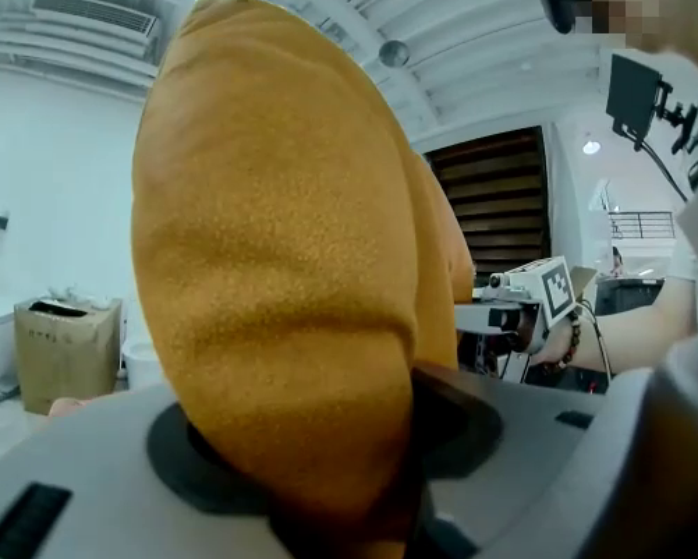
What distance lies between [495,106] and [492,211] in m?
1.315

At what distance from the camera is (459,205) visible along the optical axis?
8.700 feet

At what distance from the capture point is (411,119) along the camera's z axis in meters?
1.791

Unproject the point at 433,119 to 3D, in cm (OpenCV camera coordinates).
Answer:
(84.1, -147.1, 160.0)

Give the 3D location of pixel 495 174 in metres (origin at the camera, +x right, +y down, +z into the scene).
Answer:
(1.723, -1.152, 2.030)

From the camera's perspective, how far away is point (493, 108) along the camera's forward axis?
1.320 meters

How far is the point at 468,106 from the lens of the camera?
1494 mm

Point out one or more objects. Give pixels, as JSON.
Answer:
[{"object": "cardboard box", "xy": [67, 350]}, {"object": "pillow", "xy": [279, 253]}]

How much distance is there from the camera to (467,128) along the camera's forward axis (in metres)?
1.563

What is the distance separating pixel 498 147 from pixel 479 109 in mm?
481

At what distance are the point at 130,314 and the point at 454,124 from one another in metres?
3.211

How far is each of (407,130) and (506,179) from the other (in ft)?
4.213

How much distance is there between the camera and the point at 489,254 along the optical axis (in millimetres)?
2911

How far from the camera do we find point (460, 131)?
5.335 feet

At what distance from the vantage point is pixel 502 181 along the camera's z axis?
205.5 cm
